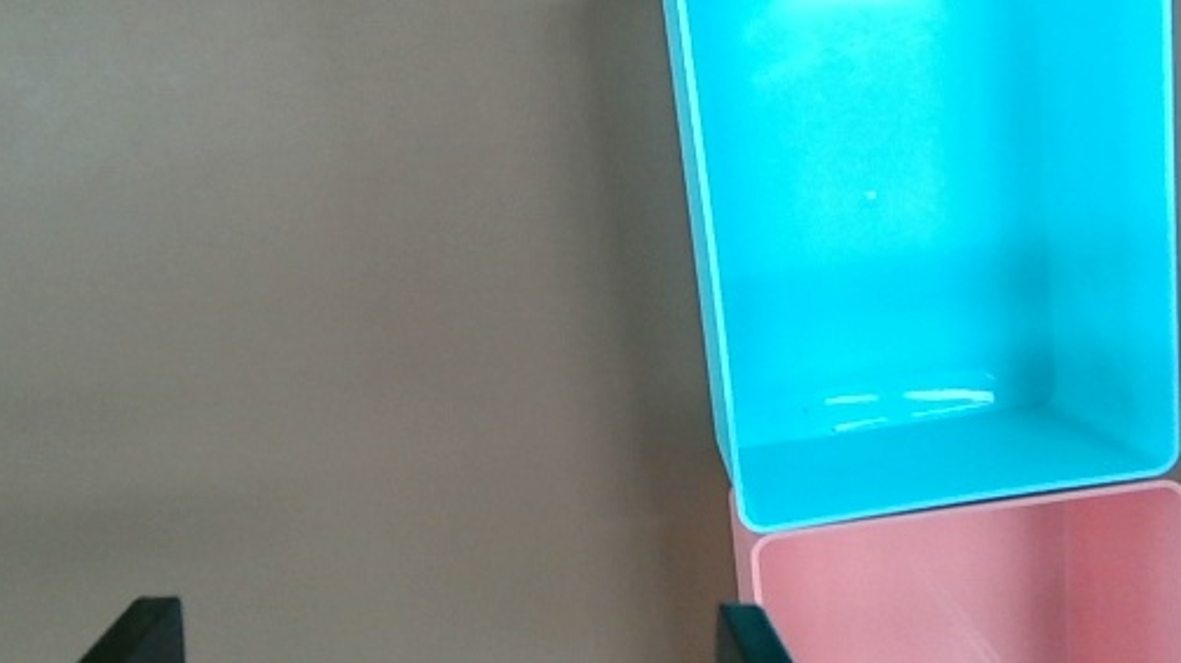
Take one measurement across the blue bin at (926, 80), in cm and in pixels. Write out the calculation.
True size ≈ 23.9 cm
Opposite edges: (693, 223), (1172, 165)
Size in pixels = √((1172 - 693)² + (223 - 165)²) = 482 px
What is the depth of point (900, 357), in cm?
56.8
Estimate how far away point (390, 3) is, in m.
0.529
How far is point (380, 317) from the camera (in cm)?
56.4
